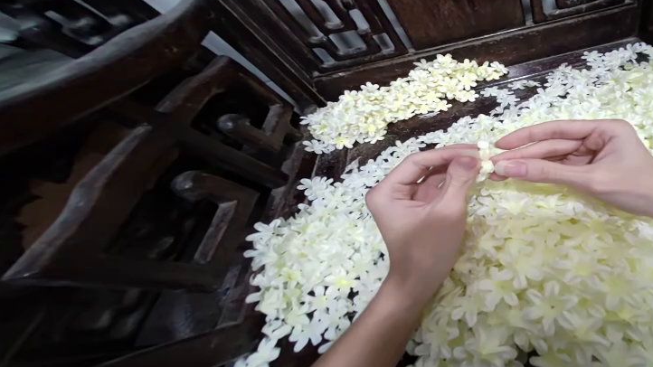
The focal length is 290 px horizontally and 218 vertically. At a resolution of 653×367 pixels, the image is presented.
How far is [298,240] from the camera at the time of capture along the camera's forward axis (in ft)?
1.211

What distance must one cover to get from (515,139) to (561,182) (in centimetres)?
4.9

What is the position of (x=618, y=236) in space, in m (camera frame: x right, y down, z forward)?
(0.181, 0.056, 0.145)

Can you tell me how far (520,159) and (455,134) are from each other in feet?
0.679

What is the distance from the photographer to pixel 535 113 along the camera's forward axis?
0.928ft

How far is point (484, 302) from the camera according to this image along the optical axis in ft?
0.612

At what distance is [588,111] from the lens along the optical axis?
0.763 feet

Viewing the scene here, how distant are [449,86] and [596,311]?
41.2 centimetres

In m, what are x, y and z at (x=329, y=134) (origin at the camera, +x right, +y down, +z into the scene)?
(0.000, -0.093, 0.481)

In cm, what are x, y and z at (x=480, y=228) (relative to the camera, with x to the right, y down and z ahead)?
(10.5, 5.1, 21.3)

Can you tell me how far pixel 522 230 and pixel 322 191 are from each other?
275mm

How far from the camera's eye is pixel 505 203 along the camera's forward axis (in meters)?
0.202

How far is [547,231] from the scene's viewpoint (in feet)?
0.594

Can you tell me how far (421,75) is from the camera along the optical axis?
42.4 centimetres

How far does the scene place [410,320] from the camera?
0.699 feet

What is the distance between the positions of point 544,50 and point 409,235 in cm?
44.4

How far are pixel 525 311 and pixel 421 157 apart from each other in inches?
5.87

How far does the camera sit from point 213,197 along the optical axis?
1.258 ft
